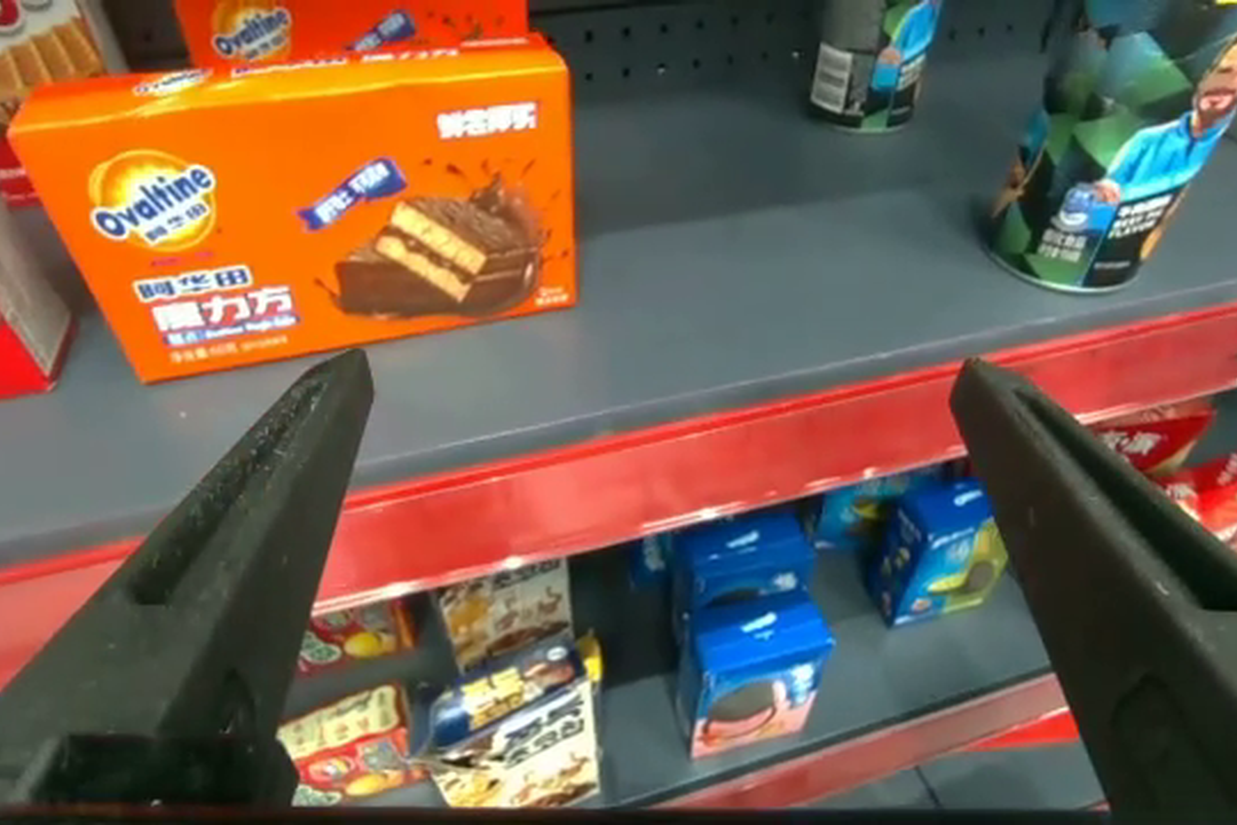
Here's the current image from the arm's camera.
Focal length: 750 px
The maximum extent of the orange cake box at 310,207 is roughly 169 mm.
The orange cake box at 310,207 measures 102 mm across.
